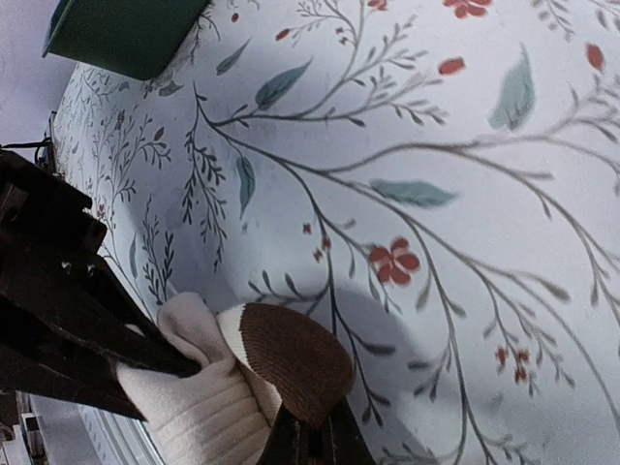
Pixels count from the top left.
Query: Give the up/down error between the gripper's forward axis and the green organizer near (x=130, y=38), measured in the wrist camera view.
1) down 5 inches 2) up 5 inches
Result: 2)
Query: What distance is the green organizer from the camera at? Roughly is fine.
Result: 6 inches
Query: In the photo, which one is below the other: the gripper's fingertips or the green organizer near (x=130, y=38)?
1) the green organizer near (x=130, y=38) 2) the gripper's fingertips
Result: 2)
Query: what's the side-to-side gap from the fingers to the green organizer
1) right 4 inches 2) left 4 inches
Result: 2)
